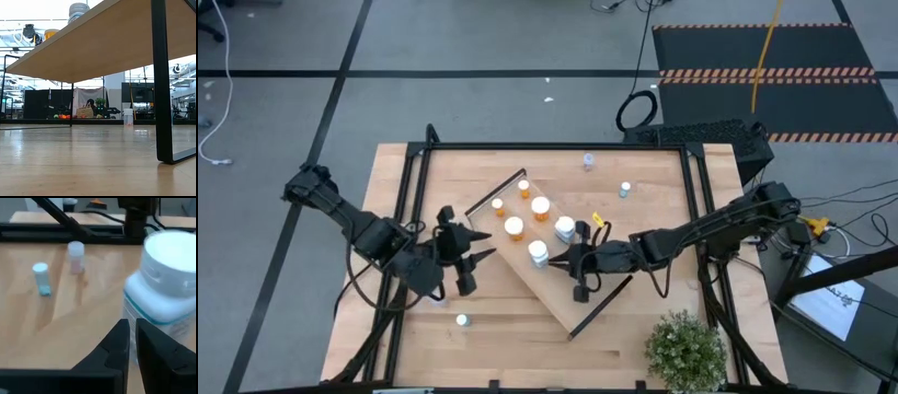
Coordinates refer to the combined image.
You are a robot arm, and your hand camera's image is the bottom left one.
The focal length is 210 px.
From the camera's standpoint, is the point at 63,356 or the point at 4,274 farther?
the point at 4,274

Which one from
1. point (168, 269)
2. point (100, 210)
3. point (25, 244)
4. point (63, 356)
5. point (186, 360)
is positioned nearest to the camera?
point (186, 360)

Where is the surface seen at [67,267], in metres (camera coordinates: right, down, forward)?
(-0.066, -0.064, 0.462)

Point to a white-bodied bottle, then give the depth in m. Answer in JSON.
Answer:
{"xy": [173, 284], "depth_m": 0.098}

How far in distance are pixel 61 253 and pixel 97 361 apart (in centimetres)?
46.5

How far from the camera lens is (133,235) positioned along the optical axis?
517 mm

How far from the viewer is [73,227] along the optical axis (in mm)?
500

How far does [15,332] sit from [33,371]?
0.329 meters

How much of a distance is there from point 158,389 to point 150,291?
0.053m

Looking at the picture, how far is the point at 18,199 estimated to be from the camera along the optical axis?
2482mm

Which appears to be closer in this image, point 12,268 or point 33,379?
point 33,379

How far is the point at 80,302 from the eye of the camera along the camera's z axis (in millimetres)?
386

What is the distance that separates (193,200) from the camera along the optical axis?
248.7 cm

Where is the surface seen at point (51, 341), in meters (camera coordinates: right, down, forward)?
(-0.035, 0.034, 0.158)

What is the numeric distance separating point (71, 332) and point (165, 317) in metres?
0.084

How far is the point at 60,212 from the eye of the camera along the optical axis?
0.478 meters

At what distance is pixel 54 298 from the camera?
393 millimetres

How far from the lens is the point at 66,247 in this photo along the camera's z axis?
0.518m
